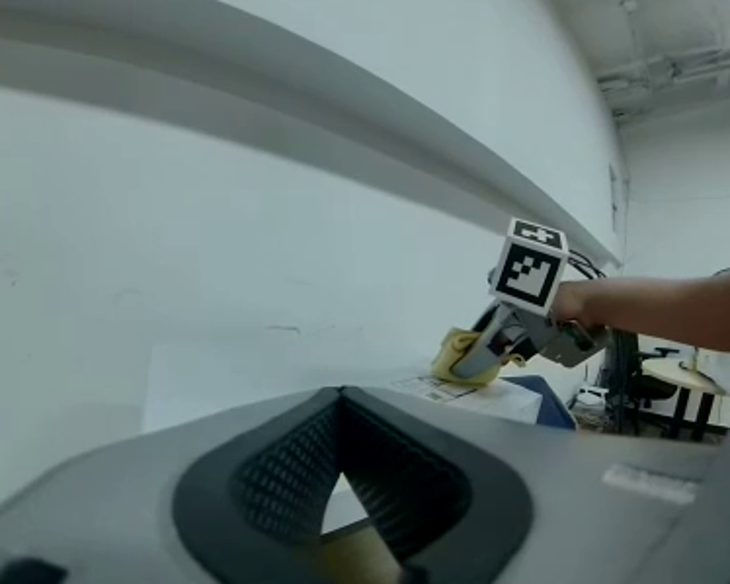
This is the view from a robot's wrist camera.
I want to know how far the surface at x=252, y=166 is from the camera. 20.0in from the camera.
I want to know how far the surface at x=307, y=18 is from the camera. 14.4in from the camera.
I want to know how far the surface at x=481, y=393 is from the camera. 13.6in from the camera.
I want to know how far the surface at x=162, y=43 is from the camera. 13.7in from the camera.
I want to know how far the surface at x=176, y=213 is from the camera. 17.2in from the camera.
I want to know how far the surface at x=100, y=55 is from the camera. 11.4in from the camera.
